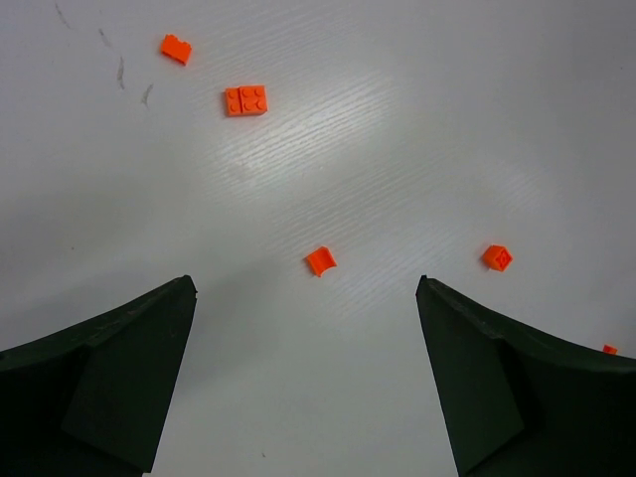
Moving straight along its axis, the tool tip reaches the level of the orange lego at pixel (175, 49) after 15 centimeters.
The forward distance from the fingertips along the gripper's axis to the orange brick at pixel (498, 257) is 12 centimeters.
The TCP must translate sideways to align with the orange brick at pixel (498, 257), by 16 centimeters right.
